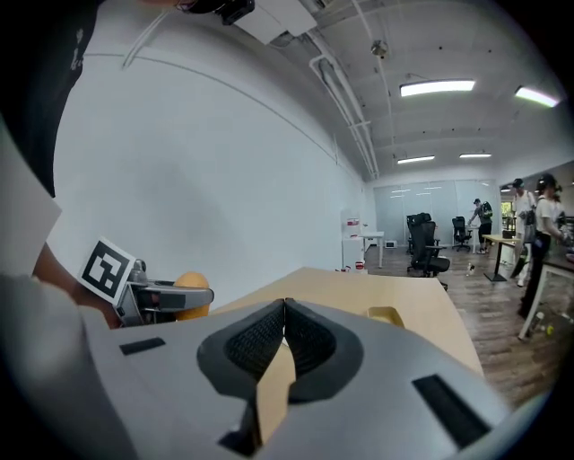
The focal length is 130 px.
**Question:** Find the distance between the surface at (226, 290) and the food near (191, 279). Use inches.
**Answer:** 20.3 in.

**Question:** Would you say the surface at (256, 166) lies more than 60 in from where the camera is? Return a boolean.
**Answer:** False

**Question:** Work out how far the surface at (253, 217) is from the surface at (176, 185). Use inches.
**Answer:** 16.8 in.

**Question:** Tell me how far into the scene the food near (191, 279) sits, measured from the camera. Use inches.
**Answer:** 7.2 in.

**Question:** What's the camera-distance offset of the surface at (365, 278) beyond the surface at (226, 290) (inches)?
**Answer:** 5.5 in.

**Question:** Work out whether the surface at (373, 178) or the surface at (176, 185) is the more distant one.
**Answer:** The surface at (373, 178).

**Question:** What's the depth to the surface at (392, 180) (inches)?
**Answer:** 144.3 in.

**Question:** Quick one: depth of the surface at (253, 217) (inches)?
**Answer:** 30.3 in.

